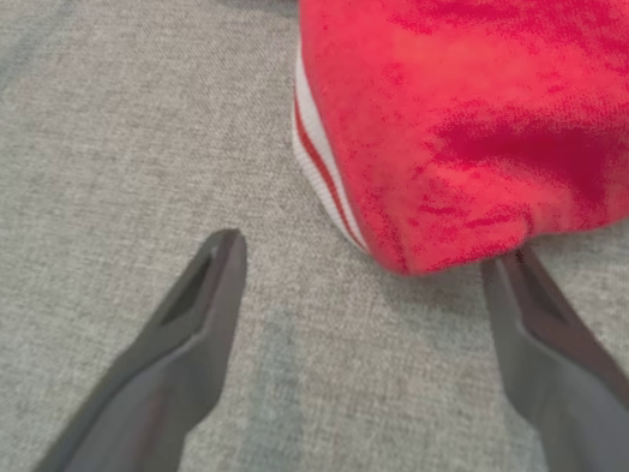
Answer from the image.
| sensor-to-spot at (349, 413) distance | 12 centimeters |
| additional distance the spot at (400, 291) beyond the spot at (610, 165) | 2 centimeters |
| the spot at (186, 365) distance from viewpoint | 8 centimeters |
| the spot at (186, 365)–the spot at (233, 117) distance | 10 centimeters |
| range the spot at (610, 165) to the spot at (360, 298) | 6 centimeters |
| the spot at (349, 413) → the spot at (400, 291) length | 3 centimeters |
